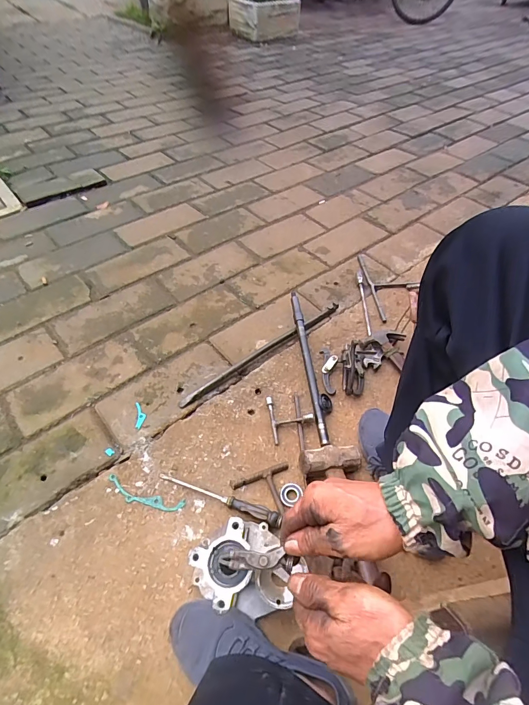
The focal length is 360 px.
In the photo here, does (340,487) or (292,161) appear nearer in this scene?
(340,487)

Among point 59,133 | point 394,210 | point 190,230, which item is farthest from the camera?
point 59,133

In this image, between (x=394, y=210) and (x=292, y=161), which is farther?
(x=292, y=161)

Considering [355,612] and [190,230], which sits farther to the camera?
[190,230]

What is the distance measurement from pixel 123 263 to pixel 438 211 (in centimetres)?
134.8

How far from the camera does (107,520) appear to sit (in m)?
0.642

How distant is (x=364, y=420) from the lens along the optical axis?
0.753 meters

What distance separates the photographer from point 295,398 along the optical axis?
824mm

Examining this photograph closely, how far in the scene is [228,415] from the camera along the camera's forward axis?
0.791m

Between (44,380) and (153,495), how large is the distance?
39.5 cm

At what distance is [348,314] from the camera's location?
103.2 centimetres

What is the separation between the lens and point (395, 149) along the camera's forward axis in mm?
2468

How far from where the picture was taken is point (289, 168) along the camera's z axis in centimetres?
199.5

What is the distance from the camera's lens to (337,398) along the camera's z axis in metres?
0.827

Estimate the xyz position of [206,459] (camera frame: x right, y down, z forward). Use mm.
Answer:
(-116, 216, 721)

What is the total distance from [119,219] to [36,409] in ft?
2.693

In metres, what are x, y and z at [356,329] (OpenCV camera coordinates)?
(0.255, -0.063, 0.996)

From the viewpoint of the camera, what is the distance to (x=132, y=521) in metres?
0.643

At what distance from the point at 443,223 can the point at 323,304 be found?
849 mm

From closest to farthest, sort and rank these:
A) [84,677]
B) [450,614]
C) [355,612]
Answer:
[355,612] → [450,614] → [84,677]

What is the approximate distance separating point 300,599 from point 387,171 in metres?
2.211

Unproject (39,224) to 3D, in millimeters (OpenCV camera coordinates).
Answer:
(-795, -454, 1269)

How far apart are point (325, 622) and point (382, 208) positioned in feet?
5.465
